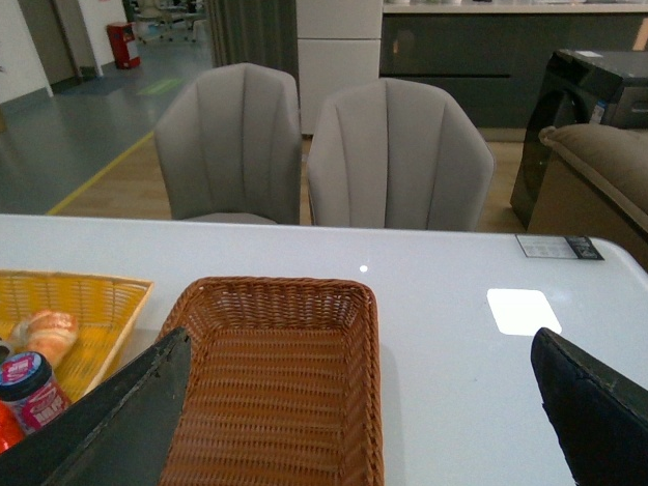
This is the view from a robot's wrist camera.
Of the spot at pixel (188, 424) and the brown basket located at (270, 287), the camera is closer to the spot at pixel (188, 424).
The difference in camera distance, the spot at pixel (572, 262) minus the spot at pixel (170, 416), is 635 mm.
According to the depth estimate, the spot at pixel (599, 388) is 76 mm from the camera.
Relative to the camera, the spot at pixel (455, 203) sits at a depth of 1024 mm.
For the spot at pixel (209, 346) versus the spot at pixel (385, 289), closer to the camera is the spot at pixel (209, 346).
